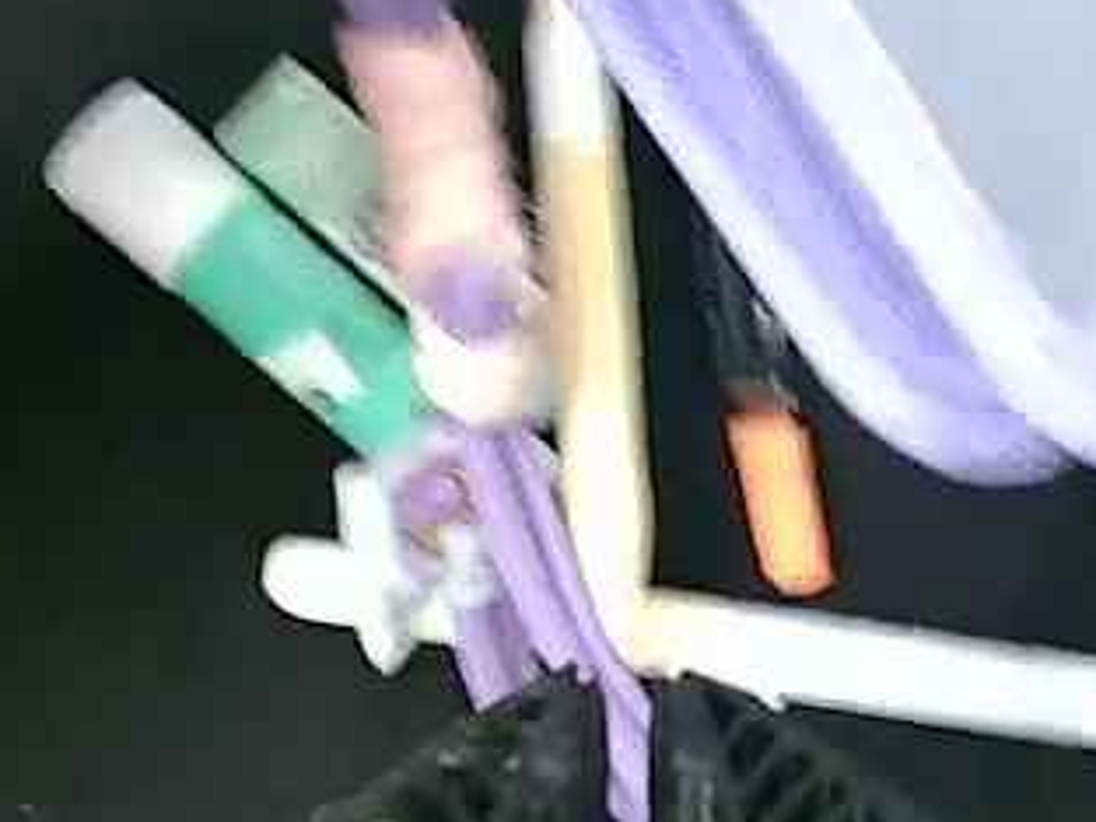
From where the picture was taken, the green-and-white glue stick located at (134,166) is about 23 cm away.
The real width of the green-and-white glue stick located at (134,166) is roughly 2 cm.
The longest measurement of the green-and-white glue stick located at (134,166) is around 6 cm.
